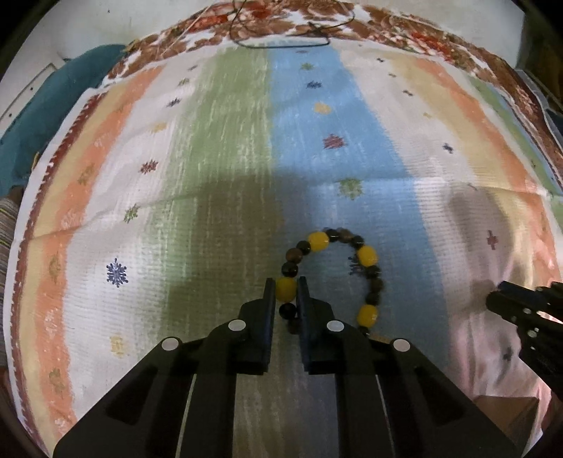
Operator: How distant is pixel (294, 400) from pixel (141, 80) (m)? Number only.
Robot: 0.541
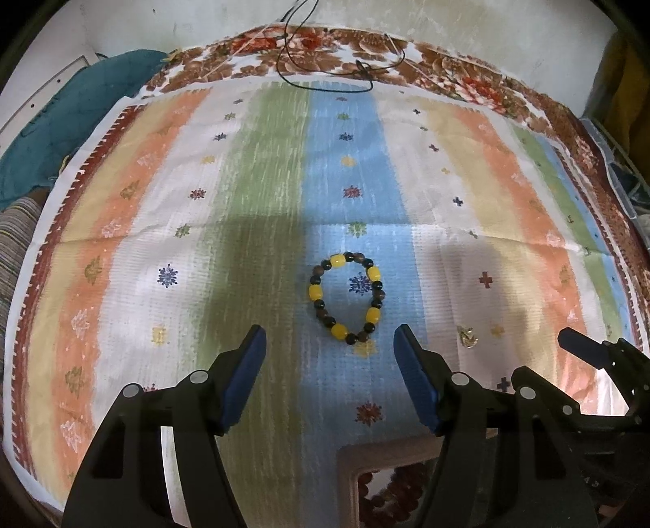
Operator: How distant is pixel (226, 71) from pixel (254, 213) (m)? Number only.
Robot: 0.485
